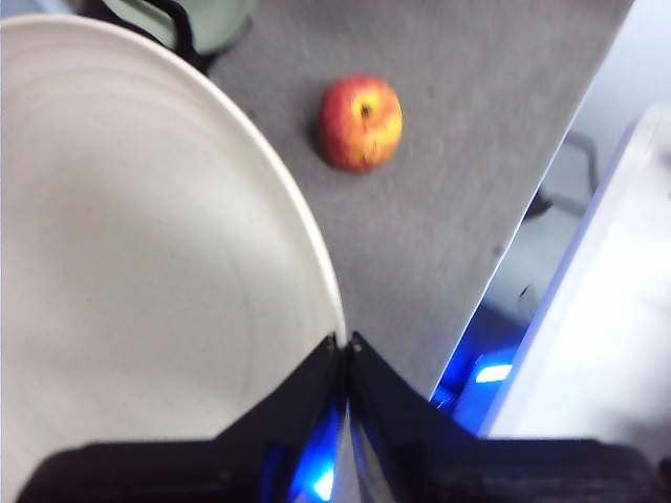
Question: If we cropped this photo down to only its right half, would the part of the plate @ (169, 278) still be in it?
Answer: no

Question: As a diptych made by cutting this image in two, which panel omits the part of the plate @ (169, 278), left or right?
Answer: right

